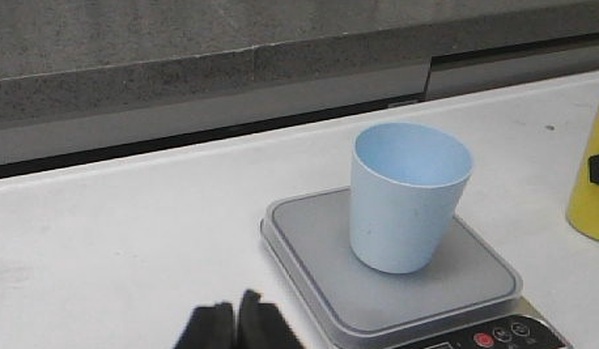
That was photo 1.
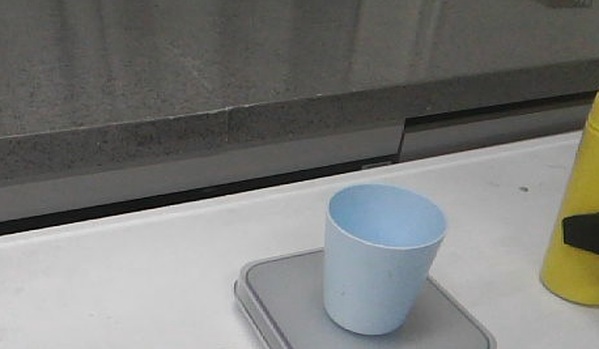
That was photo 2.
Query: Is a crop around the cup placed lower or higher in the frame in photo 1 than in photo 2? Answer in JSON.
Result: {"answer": "higher"}
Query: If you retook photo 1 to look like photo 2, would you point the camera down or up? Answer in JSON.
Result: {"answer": "up"}
